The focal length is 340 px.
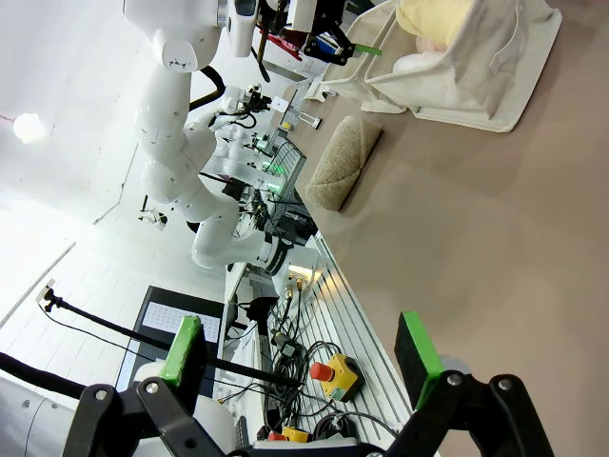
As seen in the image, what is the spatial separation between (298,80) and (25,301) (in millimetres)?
3173

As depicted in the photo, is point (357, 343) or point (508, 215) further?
point (357, 343)

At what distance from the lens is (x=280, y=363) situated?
1.028 meters

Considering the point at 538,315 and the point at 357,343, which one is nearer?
the point at 538,315

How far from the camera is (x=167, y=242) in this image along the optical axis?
14.929 ft

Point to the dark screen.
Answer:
[174,319]

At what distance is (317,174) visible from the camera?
2.423 feet

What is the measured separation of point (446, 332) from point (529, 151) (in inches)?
8.90

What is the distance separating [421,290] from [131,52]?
5049 millimetres

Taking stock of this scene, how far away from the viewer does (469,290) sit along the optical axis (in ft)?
1.140

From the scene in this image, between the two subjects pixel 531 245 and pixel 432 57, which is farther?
pixel 432 57

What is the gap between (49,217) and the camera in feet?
11.677

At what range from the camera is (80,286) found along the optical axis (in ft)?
9.629

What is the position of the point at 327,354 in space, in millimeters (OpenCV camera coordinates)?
(58, 303, 846)

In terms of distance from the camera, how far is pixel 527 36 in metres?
0.338

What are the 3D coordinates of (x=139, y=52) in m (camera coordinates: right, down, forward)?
(-2.297, -2.527, 3.965)

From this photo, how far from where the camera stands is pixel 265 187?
2.299m

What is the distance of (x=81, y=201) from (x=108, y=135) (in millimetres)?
1024
